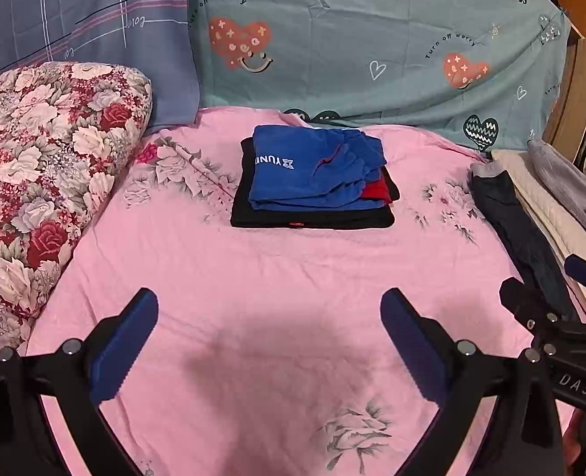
Query: Please tell me the depth of the pink bed sheet at (277, 276) as seen from the camera.
Result: 14.4 in
Query: What's the camera's distance to point (48, 193)?
Result: 10.9 in
Query: Which sits in front relative to the camera, point (301, 299) or the teal sheet at (357, 40)?
Result: point (301, 299)
Query: How far would I have to move to get from the teal sheet at (357, 40) to the pink bed sheet at (277, 276) in a straight line?
Result: 21.6 in
Query: depth from camera for point (72, 92)
Result: 13.7 in
